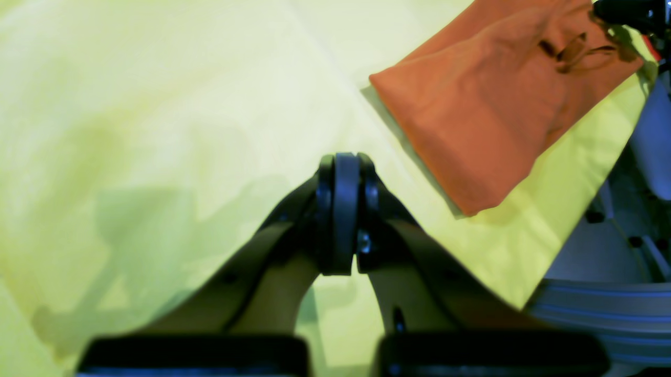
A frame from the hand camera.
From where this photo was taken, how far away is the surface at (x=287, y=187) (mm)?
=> Close to 183 millimetres.
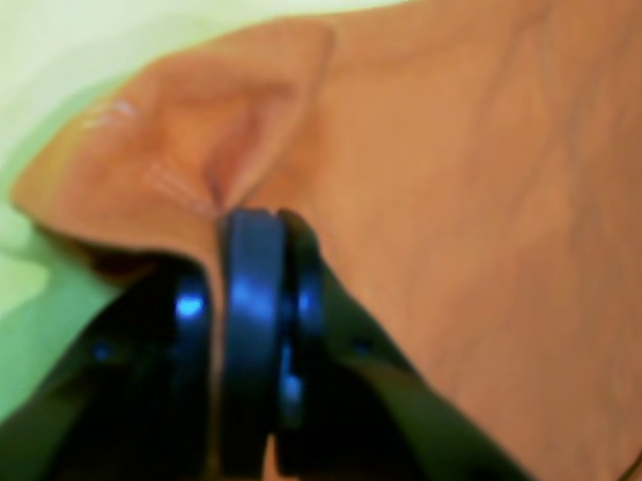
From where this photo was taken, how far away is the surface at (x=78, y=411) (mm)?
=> Close to 73 millimetres.
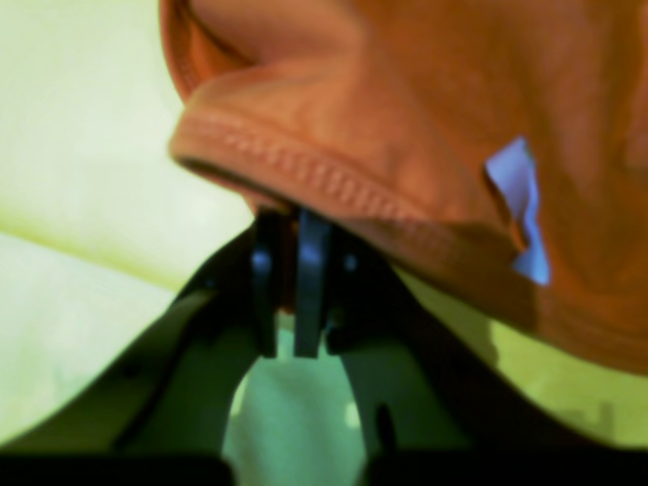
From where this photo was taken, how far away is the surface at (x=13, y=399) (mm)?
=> Close to 123 millimetres.
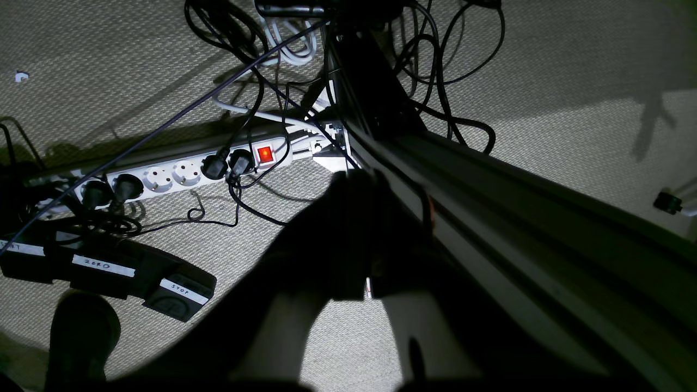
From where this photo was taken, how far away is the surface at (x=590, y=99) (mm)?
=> Close to 721 millimetres.
